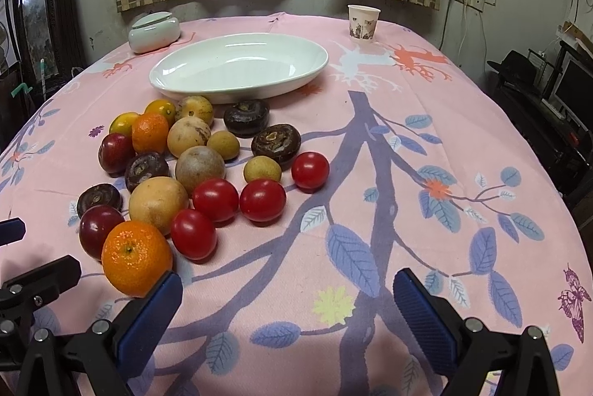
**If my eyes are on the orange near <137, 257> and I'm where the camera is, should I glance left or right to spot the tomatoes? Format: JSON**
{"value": "right"}

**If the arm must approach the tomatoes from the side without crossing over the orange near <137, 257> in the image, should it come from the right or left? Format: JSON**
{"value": "right"}

